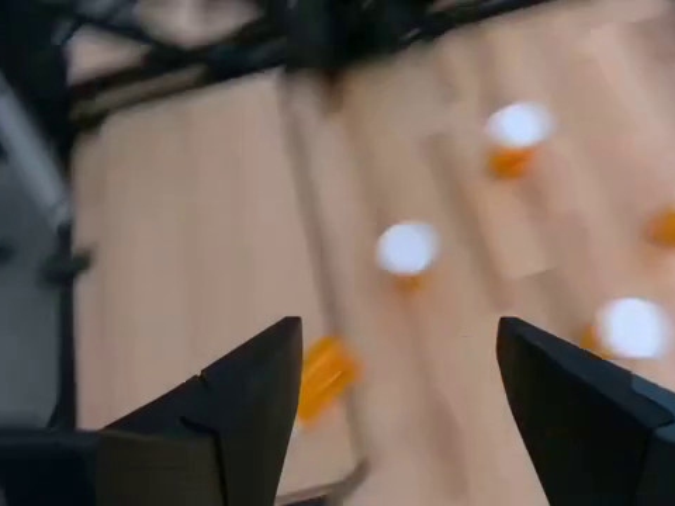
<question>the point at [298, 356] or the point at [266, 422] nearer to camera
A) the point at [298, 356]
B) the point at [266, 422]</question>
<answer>B)</answer>
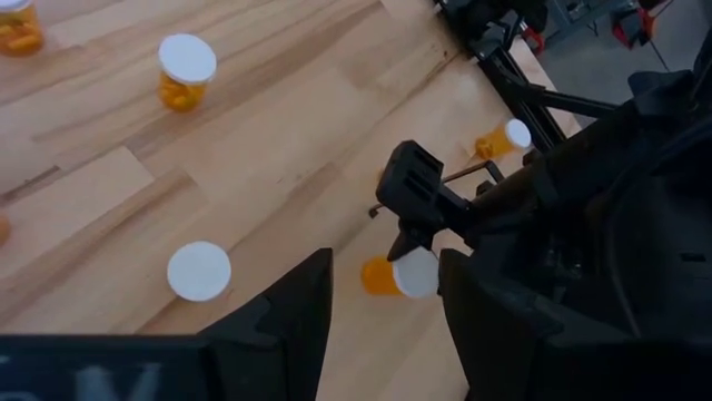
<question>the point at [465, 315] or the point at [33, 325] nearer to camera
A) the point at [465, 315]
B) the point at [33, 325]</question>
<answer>A)</answer>
